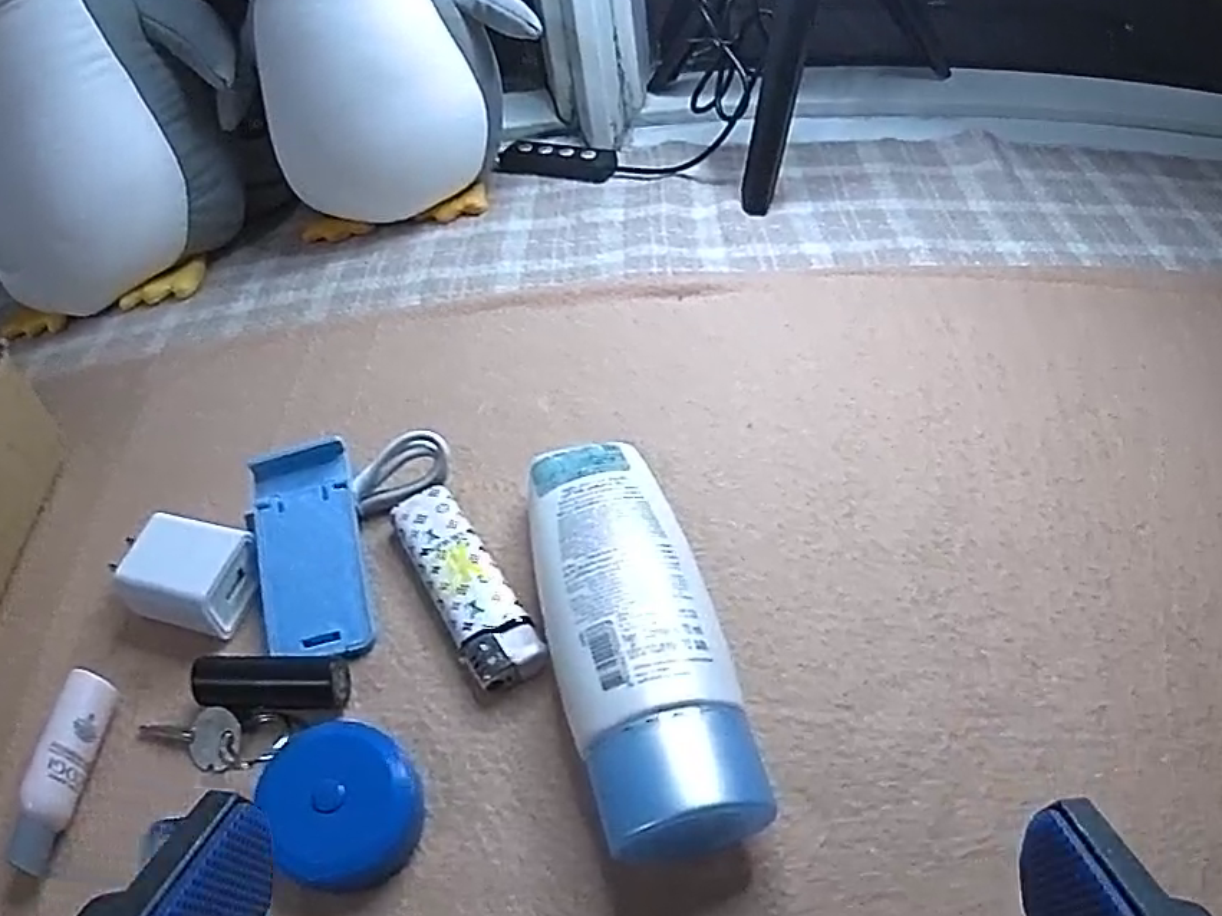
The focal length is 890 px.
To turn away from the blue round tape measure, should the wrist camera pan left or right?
right
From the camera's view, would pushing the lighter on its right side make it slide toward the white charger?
yes
